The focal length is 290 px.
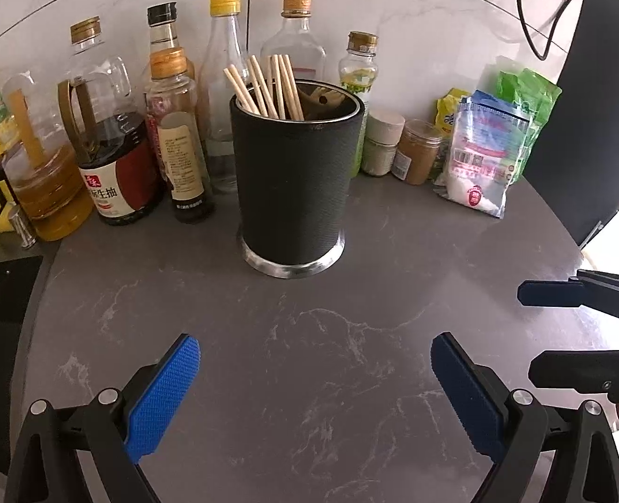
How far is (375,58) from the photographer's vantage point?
1.035ft

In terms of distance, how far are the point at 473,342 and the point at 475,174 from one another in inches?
9.52

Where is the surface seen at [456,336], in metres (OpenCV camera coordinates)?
(0.148, 0.085, 0.256)

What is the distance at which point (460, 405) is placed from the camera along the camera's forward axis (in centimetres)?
7.6

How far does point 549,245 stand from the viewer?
0.359 m

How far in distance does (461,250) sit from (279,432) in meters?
0.293

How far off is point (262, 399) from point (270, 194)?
0.534ft

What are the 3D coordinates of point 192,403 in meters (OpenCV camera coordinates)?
(-0.097, 0.124, 0.200)

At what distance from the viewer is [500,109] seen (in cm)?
30.0

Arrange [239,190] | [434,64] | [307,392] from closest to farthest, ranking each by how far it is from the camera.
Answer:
1. [307,392]
2. [239,190]
3. [434,64]

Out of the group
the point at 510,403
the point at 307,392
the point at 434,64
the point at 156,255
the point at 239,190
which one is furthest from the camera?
the point at 434,64

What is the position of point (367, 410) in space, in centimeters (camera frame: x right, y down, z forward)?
(4.7, 13.0, 20.9)

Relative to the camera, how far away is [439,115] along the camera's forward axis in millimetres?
381

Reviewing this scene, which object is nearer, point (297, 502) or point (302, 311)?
point (297, 502)

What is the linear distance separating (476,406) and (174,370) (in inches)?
3.84

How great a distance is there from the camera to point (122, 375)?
0.668 ft

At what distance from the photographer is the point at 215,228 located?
32.2cm

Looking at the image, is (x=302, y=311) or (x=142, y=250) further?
(x=142, y=250)

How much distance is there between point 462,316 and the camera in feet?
0.888

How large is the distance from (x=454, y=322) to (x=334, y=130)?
0.720 feet

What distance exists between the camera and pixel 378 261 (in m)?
0.309

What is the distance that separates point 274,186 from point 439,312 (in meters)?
0.203

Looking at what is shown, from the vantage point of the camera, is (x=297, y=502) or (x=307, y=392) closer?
(x=297, y=502)
